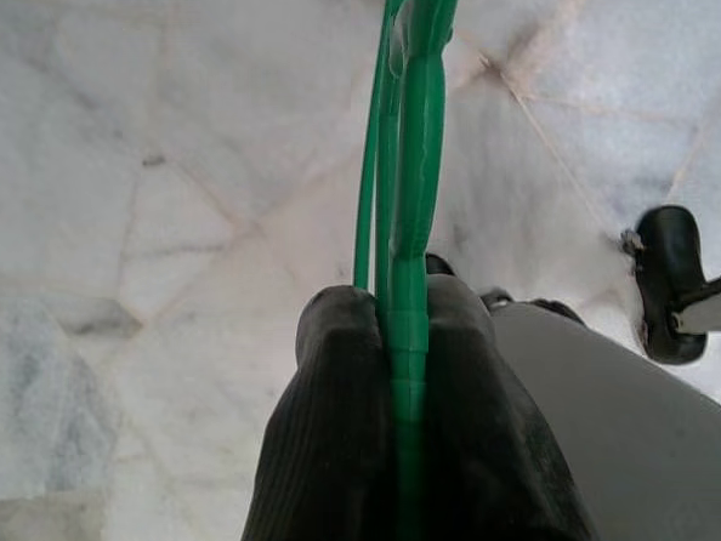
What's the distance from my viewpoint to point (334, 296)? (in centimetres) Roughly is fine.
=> approx. 8 centimetres
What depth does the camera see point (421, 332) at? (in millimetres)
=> approx. 68 millimetres
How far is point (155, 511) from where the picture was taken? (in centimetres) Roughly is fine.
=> approx. 70 centimetres
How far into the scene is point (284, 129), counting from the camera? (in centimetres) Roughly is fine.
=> approx. 63 centimetres
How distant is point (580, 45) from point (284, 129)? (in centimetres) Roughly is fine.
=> approx. 38 centimetres
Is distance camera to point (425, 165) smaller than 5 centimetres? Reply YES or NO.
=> NO
